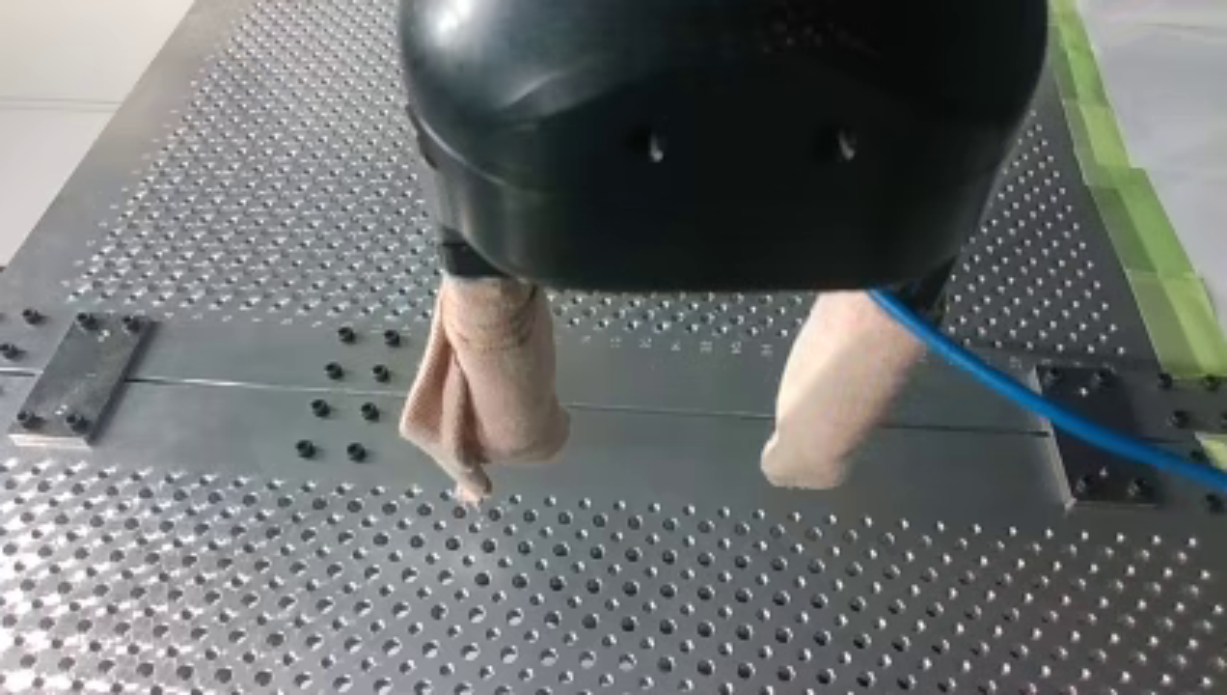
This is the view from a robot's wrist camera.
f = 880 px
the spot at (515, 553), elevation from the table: 0.000 metres
